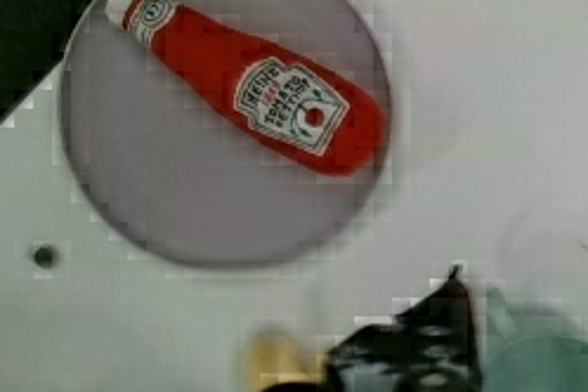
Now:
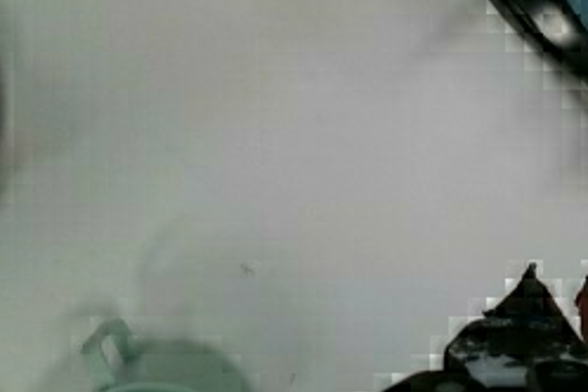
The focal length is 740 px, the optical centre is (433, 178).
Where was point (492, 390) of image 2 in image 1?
on the gripper
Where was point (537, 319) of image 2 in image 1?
on the gripper
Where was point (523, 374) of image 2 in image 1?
on the gripper
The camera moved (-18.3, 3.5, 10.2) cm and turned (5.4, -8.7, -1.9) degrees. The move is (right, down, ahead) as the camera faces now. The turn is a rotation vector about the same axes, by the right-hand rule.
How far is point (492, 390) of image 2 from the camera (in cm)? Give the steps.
Match in image 1: it moves with the camera, so can't triangulate
Estimated depth: about 10.9 cm
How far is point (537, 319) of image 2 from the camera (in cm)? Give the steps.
Match in image 1: it moves with the camera, so can't triangulate
Estimated depth: about 14.3 cm
